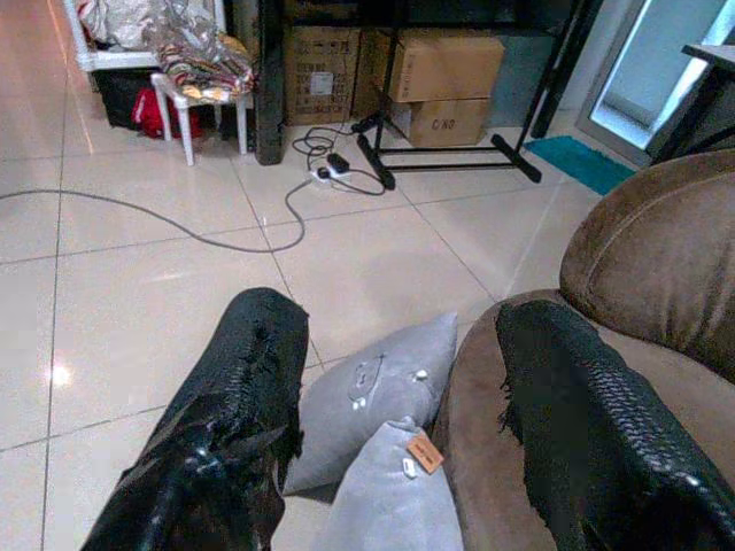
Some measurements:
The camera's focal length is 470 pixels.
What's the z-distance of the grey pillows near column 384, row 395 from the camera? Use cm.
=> 67.0cm
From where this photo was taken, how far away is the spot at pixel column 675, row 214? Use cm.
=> 68.3cm
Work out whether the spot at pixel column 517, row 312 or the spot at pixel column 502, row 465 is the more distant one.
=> the spot at pixel column 502, row 465
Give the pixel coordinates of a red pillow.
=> no red pillow in this image
